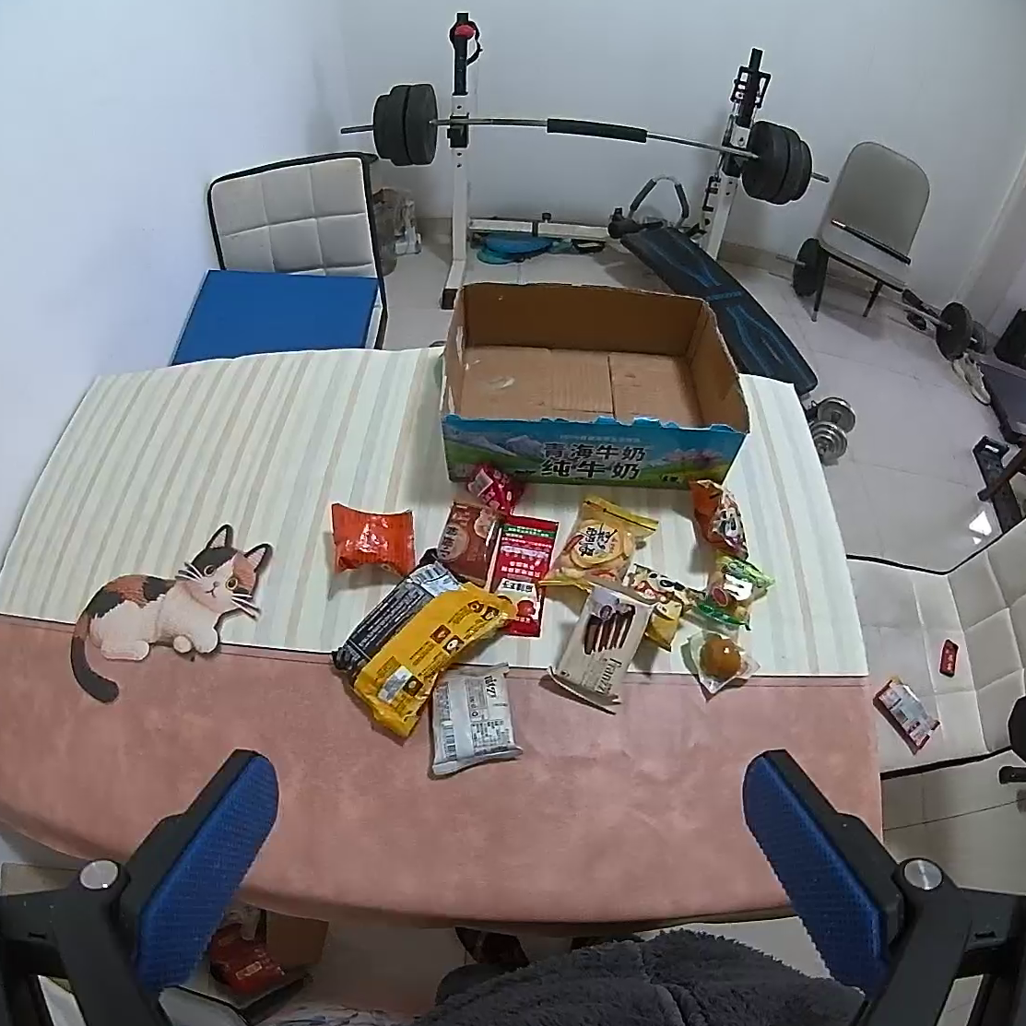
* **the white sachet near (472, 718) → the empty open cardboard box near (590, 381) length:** 47 centimetres
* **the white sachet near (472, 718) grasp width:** 7 centimetres
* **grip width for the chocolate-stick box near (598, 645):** 6 centimetres
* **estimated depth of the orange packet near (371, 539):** 58 centimetres
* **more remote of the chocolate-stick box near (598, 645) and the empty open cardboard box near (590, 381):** The empty open cardboard box
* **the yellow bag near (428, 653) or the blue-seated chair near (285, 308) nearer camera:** The yellow bag
